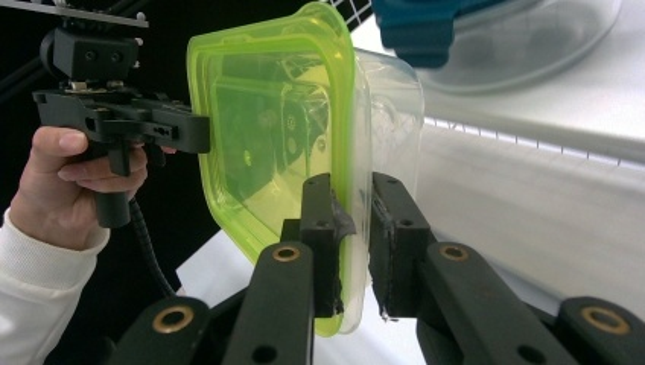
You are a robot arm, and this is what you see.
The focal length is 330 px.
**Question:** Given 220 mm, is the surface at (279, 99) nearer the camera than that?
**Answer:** Yes

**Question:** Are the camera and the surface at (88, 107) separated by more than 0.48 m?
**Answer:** No

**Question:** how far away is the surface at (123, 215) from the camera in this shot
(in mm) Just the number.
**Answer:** 303

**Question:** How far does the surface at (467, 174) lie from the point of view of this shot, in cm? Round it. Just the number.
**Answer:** 41

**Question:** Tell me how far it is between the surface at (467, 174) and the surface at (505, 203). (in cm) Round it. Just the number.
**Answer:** 6

